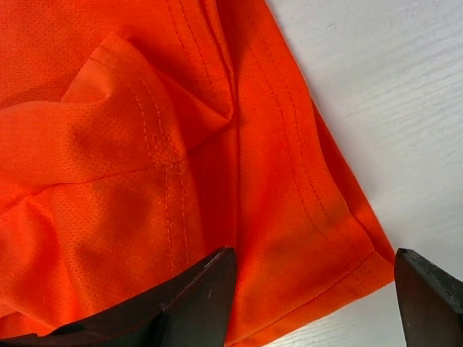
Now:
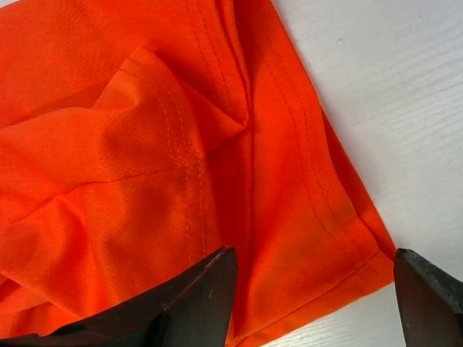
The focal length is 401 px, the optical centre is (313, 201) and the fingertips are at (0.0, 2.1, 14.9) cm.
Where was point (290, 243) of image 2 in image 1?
[280, 244]
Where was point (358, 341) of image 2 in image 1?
[352, 344]
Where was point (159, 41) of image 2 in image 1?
[133, 28]
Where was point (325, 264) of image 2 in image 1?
[318, 266]
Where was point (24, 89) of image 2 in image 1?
out of view
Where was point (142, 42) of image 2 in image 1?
[114, 29]
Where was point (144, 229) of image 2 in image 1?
[120, 233]
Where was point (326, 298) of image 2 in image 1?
[319, 301]
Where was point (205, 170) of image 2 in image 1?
[186, 168]
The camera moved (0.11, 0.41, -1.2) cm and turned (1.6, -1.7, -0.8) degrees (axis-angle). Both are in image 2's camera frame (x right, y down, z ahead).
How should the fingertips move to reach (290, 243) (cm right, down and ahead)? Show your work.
Match in image 1: (280, 244)
Lens distortion: small
Corrected for the turn = (280, 244) rotated by (-1.6, 1.7, 0.8) degrees = (291, 255)
Disparity in y = 255 − 243 = 12 px
Pixels from centre = 255 − 201 = 54 px
Depth = (focal length × move down − pixels from centre × move ahead) ÷ disparity = (401 × 0.41 − 54 × (-1.2)) ÷ 12 = (164.41 − (-64.8)) ÷ 12 = 229.21 ÷ 12 = 19.1 cm
Right of the camera = (x − centre x) × depth ÷ focal length = (290 − 313) × 19.1 ÷ 401 = -1.1 cm
Down from the camera = (y − centre y) × depth ÷ focal length = (243 − 201) × 19.1 ÷ 401 = 2.0 cm
Offset = (right, down, depth) − fingertips = (-1.1, 2.0, 19.1) − (0.0, 2.1, 14.9) = (-1.1, -0.1, 4.2) cm
Between the fingers? no
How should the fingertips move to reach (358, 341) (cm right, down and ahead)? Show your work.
Match in image 1: (352, 344)
Lens distortion: small
Corrected for the turn = (352, 344) rotated by (-1.6, 1.7, 0.8) degrees = (362, 358)
Disparity in y = 358 − 341 = 17 px
Pixels from centre = 358 − 201 = 157 px
Depth = (focal length × move down − pixels from centre × move ahead) ÷ disparity = (401 × 0.41 − 157 × (-1.2)) ÷ 17 = (164.41 − (-188.4)) ÷ 17 = 352.81 ÷ 17 = 20.8 cm
Right of the camera = (x − centre x) × depth ÷ focal length = (358 − 313) × 20.8 ÷ 401 = 2.3 cm
Down from the camera = (y − centre y) × depth ÷ focal length = (341 − 201) × 20.8 ÷ 401 = 7.3 cm
Offset = (right, down, depth) − fingertips = (2.3, 7.3, 20.8) − (0.0, 2.1, 14.9) = (2.3, 5.2, 5.9) cm
Between the fingers? no
